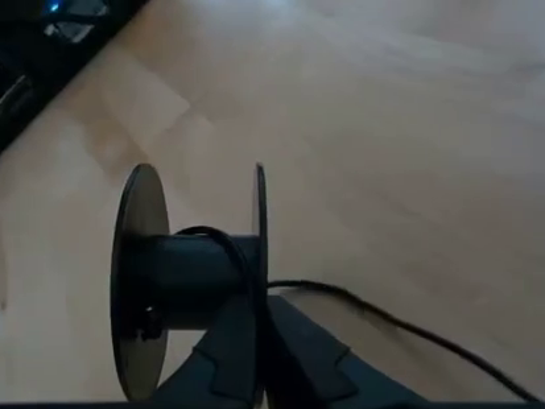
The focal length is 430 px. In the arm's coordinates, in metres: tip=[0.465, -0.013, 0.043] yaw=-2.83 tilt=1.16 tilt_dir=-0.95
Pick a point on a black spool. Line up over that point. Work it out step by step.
Black spool: pixel (188, 275)
Where the gripper would land: (327, 366)
Error right in the image ≈ -0.013 m
Error up in the image ≈ 0.008 m
Image right, in the arm's axes = (cos(yaw), sin(yaw)) = (cos(-2.83), sin(-2.83)) = (-0.952, -0.307)
Image up, in the arm's axes = (-sin(yaw), cos(yaw)) = (0.307, -0.952)
Move = error right × image right + error up × image up = -0.013 × (-0.952, -0.307) + 0.008 × (0.307, -0.952) = (0.015, -0.004) m
New position = tip + move = (0.465, -0.013) + (0.015, -0.004) = (0.480, -0.017) m
Length of the move = √(0.015² + (-0.004)²) = 0.016 m
Lined up before moving (within 0.02 m)? 0.016 < 0.02, so yes
